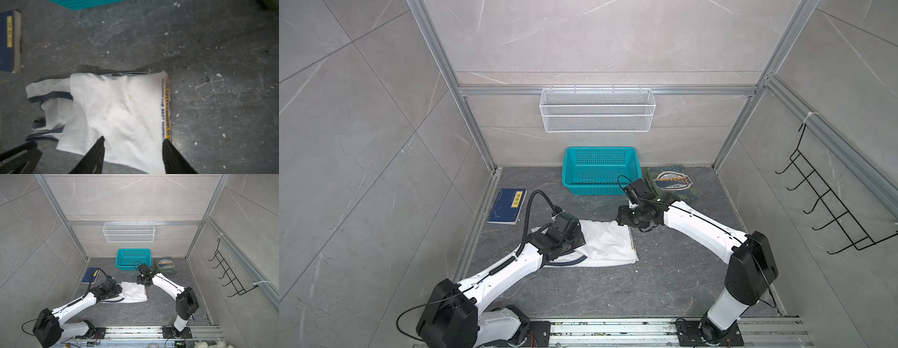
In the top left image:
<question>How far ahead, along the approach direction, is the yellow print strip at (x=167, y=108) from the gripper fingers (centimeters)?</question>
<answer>9.1 cm</answer>
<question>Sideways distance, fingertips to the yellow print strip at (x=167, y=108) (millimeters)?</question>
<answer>right 62 mm</answer>
